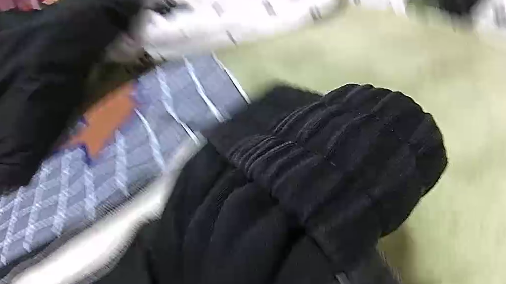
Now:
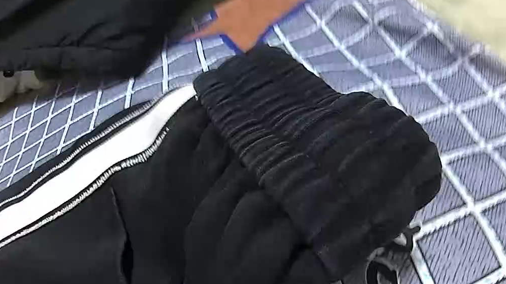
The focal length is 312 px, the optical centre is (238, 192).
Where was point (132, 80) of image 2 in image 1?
[23, 189]
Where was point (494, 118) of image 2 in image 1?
hidden
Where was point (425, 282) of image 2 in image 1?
out of view
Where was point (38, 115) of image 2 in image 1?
out of view
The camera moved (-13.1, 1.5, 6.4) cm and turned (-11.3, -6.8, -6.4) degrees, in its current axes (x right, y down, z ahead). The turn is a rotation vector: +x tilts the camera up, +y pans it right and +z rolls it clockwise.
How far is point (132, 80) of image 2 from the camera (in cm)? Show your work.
Match in image 1: (23, 189)
Lens distortion: too large to triangulate
Depth ≈ 31.4 cm
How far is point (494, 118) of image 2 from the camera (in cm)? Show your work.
Match in image 1: hidden, so can't triangulate
Depth ≈ 15.5 cm
